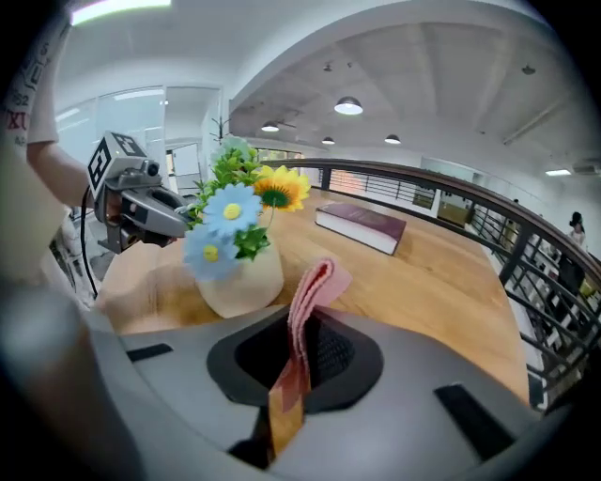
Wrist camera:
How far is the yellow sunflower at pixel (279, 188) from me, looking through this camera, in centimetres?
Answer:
Somewhere near 18.0 cm.
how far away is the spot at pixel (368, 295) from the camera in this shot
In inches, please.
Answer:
I'd estimate 7.6 in.
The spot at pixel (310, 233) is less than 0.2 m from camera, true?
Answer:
No
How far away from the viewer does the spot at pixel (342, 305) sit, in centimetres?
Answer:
I'd estimate 17.8 cm.
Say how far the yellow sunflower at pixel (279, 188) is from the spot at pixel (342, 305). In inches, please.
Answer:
7.0 in
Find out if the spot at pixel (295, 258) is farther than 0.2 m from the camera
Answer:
Yes
